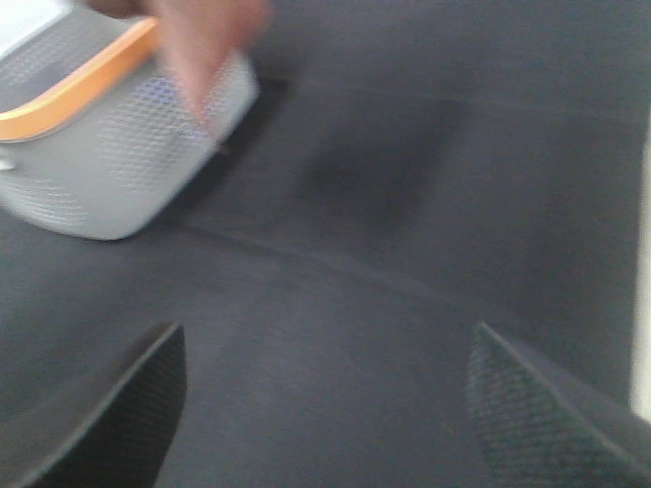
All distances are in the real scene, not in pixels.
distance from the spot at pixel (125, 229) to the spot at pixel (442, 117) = 400 millimetres
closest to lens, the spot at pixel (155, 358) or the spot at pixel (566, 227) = the spot at pixel (155, 358)
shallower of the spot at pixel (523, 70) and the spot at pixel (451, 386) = the spot at pixel (451, 386)
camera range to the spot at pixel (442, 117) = 622 millimetres
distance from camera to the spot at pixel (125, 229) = 593 millimetres
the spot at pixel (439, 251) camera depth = 494 millimetres
